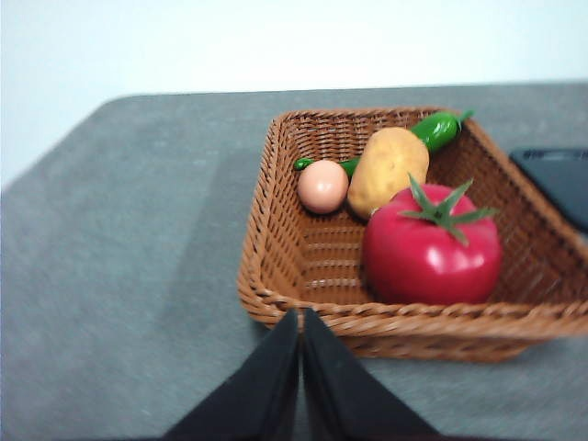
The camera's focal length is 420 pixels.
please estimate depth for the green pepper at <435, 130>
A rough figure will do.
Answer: about 39 centimetres
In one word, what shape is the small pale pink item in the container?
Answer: Round
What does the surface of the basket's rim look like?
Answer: It has a woven, braided texture.
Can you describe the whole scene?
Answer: A brown basket sits on a grey surface, holding a big red tomato, a yellowish-tan lumpy item, a small pinkish item and something long and green. A dark object is partly visible at the right edge, and the dark gripper shows at the bottom of the view.
